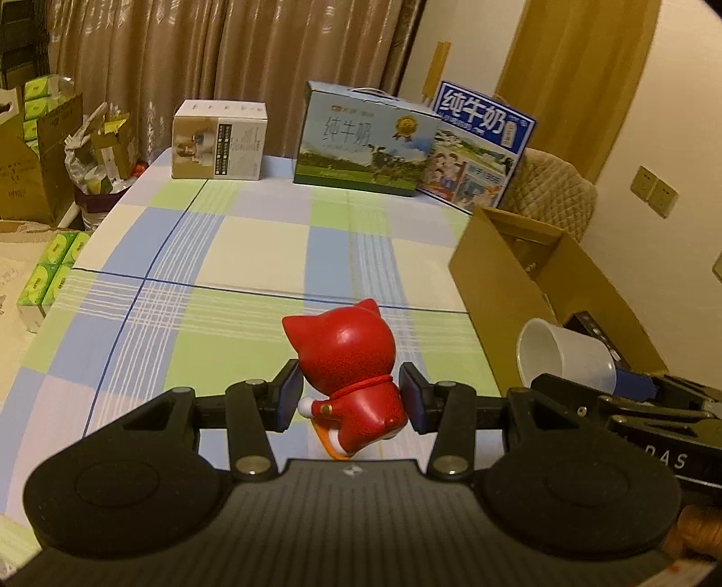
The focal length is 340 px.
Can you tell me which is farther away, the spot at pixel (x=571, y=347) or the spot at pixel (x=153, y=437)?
spot at pixel (x=571, y=347)
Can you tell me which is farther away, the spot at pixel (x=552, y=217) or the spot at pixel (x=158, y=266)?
spot at pixel (x=552, y=217)
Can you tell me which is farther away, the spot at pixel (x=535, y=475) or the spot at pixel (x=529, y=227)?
spot at pixel (x=529, y=227)
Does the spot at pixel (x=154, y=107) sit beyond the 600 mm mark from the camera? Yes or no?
yes
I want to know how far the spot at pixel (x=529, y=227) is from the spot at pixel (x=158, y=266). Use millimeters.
584
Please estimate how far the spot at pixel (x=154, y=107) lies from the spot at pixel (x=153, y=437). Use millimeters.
1707
